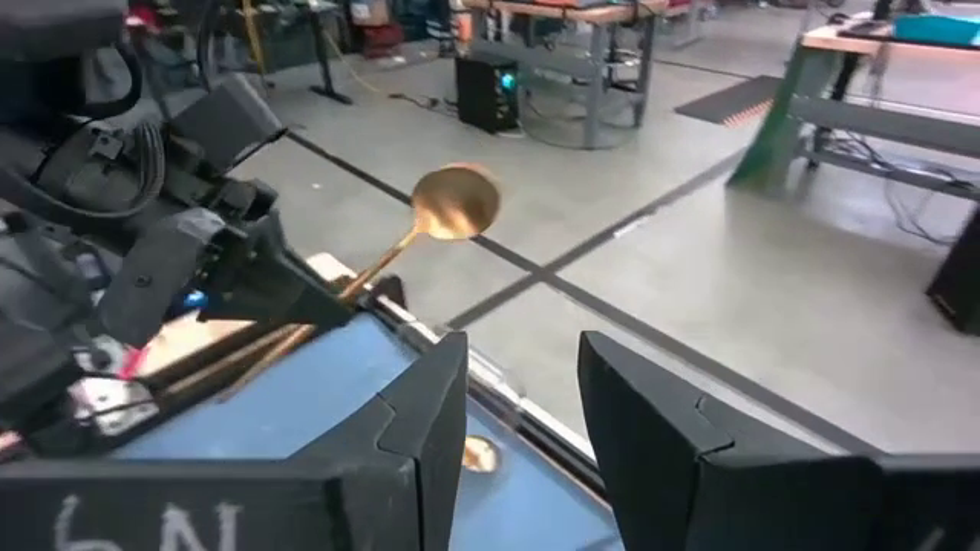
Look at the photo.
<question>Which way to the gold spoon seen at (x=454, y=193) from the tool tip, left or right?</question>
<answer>left</answer>
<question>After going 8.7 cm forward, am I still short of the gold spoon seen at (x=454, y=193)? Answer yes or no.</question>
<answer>Yes</answer>
